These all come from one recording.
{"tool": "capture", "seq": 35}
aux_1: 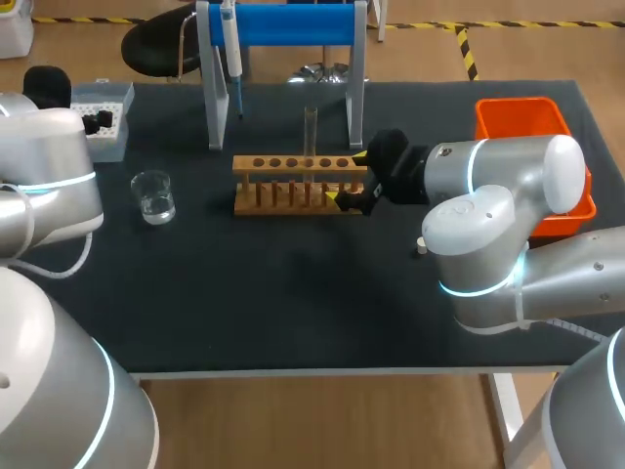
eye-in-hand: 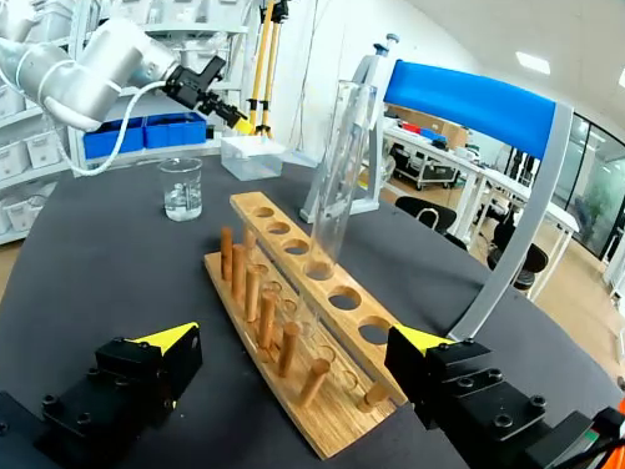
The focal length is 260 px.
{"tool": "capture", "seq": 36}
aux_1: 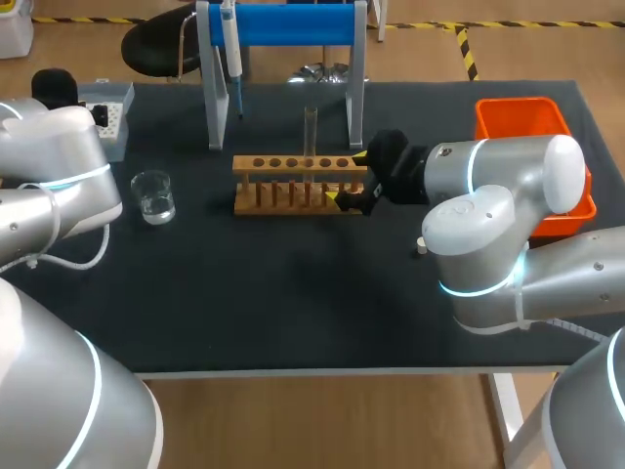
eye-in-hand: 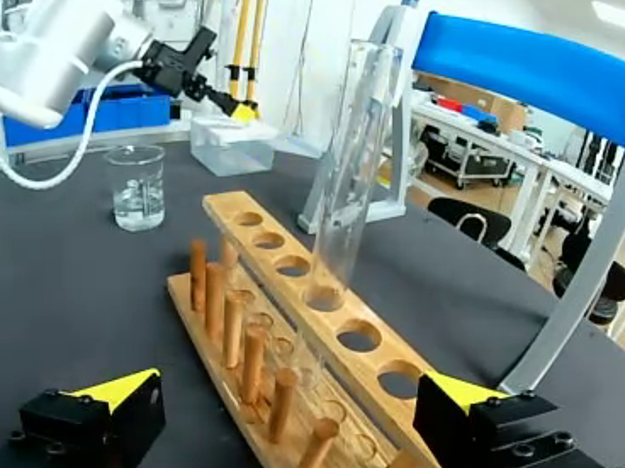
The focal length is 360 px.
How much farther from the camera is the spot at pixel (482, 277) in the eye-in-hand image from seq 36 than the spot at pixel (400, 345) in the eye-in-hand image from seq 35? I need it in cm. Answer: 29.5
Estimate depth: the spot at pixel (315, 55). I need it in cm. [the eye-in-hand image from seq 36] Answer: 252.3
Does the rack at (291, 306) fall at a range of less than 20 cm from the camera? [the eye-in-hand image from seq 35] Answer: No.
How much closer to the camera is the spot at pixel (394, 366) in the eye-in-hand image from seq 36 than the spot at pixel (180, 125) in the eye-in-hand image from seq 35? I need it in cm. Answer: 124.3
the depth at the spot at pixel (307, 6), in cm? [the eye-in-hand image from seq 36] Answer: 226.0
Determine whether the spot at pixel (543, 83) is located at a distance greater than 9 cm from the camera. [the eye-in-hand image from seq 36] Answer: Yes.
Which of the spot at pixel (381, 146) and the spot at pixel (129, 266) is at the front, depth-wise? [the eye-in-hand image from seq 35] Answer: spot at pixel (129, 266)
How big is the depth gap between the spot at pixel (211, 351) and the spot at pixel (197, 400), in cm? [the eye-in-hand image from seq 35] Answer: 4.3
